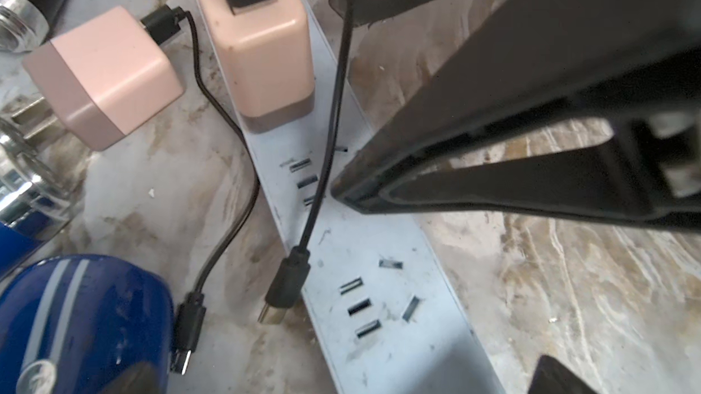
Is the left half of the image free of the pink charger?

No.

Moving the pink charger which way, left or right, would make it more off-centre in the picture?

Left.

